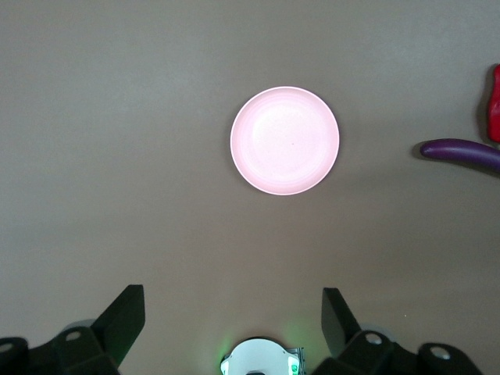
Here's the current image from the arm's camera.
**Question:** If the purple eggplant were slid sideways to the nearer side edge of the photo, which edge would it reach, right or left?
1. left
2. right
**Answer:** 2. right

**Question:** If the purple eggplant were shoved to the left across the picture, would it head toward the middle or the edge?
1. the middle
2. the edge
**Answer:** 1. the middle

